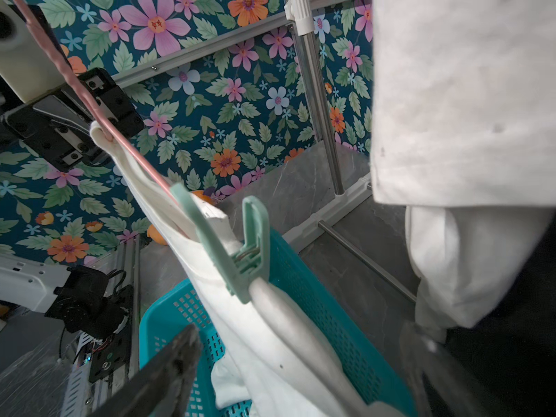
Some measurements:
Relative to the camera, is the point at (198, 141) farther off than the point at (133, 51)? True or false? True
Which lies at the greater depth: the point at (454, 152) or the point at (79, 311)? point at (79, 311)
What's the as-the-crow-flies distance from the point at (198, 141) to the point at (79, 311) in centimetres? 50.3
Which has the lower depth value, the point at (122, 63) or the point at (191, 292)? point at (191, 292)
Any idea how far the point at (191, 292) is from the point at (454, 152) in centimetres? 45.9
Camera-to-point at (67, 44) range in centimetres? 56.7
